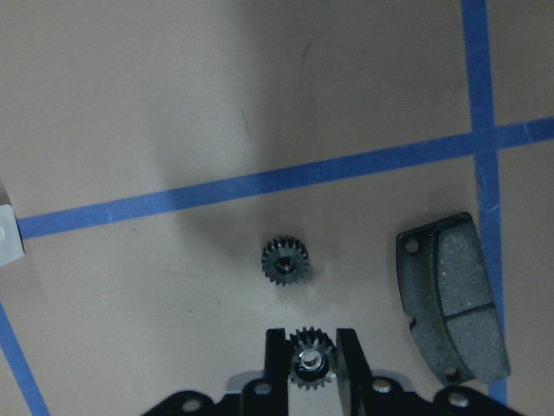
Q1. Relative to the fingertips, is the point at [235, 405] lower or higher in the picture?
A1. Lower.

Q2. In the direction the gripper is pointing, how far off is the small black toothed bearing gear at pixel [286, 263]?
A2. 1 in.

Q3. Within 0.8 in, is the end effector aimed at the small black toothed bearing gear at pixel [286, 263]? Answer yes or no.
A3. No.

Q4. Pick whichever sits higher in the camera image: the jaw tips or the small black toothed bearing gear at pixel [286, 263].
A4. The small black toothed bearing gear at pixel [286, 263].

